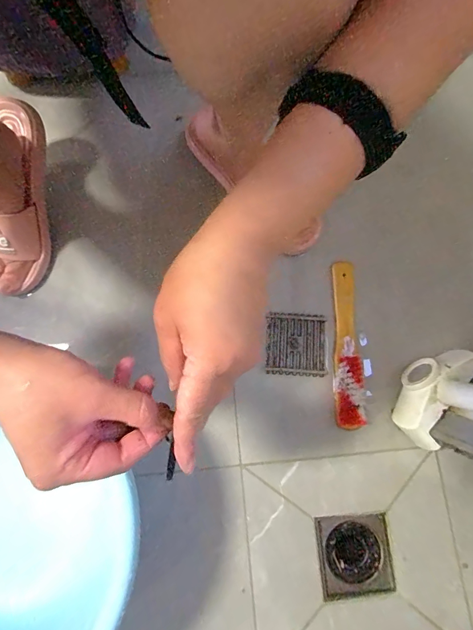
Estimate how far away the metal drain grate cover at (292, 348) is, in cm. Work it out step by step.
Opposite edges: (296, 313), (296, 375)
Real size across the line of sight ~ 9.1 cm
Size in pixels = 375 - 313 = 62 px
Focal length ~ 360 px
Depth = focal length * real size / size in pixels = 360 * 9.1 / 62 = 52.8 cm
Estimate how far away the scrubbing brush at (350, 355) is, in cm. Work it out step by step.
Opposite edges: (342, 261), (351, 430)
Real size across the line of sight ~ 24.0 cm
Size in pixels = sqrt((351 - 342)**2 + (430 - 261)**2) = 169 px
Depth = focal length * real size / size in pixels = 360 * 24.0 / 169 = 51.1 cm
